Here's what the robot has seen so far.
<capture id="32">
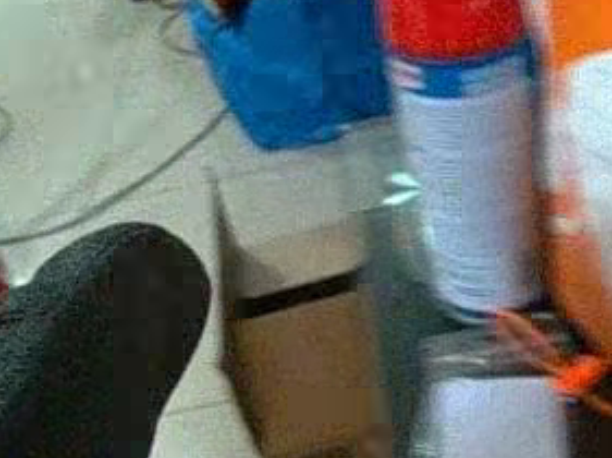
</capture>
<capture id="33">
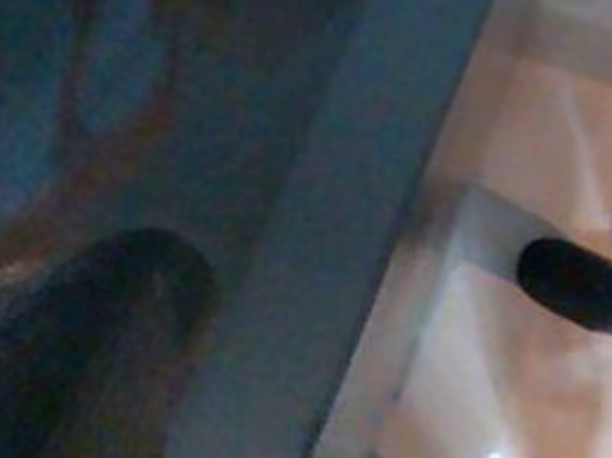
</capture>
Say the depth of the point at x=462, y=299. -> about 75.5 cm
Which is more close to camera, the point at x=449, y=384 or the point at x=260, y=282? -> the point at x=260, y=282
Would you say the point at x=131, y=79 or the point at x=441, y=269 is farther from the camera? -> the point at x=441, y=269
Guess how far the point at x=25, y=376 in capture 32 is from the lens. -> about 7.0 cm
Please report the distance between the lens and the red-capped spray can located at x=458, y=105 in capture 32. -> about 32.8 cm
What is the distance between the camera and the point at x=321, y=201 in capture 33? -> about 25.6 cm
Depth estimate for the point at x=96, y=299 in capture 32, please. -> about 8.1 cm
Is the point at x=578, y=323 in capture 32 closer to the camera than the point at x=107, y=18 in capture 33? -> no
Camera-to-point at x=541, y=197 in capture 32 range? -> about 35.4 cm
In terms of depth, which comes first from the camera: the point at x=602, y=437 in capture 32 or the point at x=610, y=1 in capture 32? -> the point at x=610, y=1 in capture 32
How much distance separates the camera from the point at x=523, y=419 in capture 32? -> about 36.6 cm
